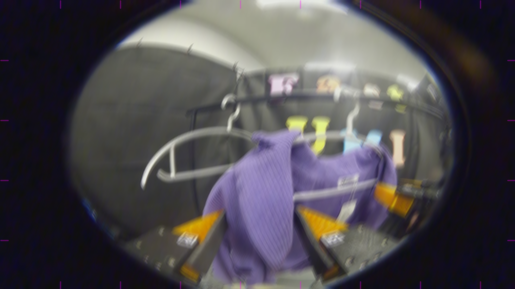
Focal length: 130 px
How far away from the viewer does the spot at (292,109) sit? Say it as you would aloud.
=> one hundred two centimetres
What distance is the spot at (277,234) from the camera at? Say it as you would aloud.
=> eight centimetres
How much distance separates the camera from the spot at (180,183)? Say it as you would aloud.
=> eighty centimetres
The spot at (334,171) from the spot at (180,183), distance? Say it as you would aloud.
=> ninety-seven centimetres
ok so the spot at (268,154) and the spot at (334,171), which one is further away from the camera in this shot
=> the spot at (334,171)
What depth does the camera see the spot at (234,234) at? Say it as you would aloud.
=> twelve centimetres
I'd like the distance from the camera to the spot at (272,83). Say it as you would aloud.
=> one hundred thirteen centimetres
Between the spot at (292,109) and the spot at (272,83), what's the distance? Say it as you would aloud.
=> forty-one centimetres
